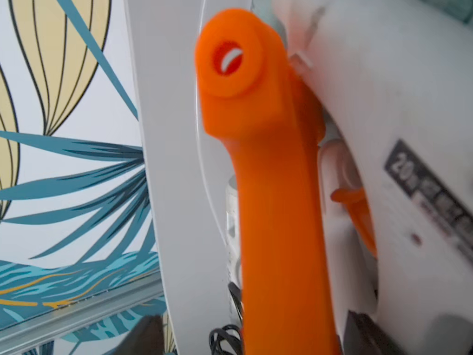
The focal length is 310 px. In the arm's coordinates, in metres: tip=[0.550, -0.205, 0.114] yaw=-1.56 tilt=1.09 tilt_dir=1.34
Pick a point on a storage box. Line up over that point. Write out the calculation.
Storage box: pixel (169, 18)
Where the gripper would land: (325, 295)
Gap right in the image: about -0.152 m
Gap up in the image: about 0.100 m
Image right, in the arm's axes = (cos(yaw), sin(yaw)) = (cos(-1.56), sin(-1.56)) = (0.011, -1.000)
Image up, in the arm's axes = (-sin(yaw), cos(yaw)) = (1.000, 0.011)
Move = gap right * image right + gap up * image up = -0.152 * (0.011, -1.000) + 0.100 * (1.000, 0.011) = (0.098, 0.153) m
Goal = tip + move = (0.550, -0.205) + (0.098, 0.153) = (0.648, -0.052) m
Distance to move = sqrt(0.098^2 + 0.153^2) = 0.182 m
Lined up before the move (within 0.02 m)? 0.182 >= 0.02, so no
